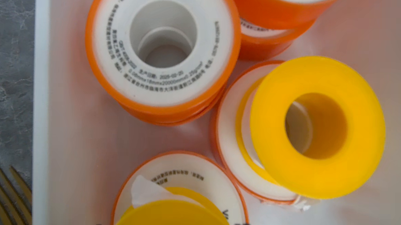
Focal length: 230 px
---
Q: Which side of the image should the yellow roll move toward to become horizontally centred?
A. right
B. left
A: B. left
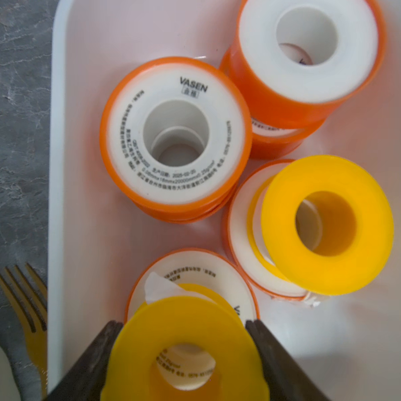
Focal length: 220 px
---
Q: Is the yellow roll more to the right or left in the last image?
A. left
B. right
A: B. right
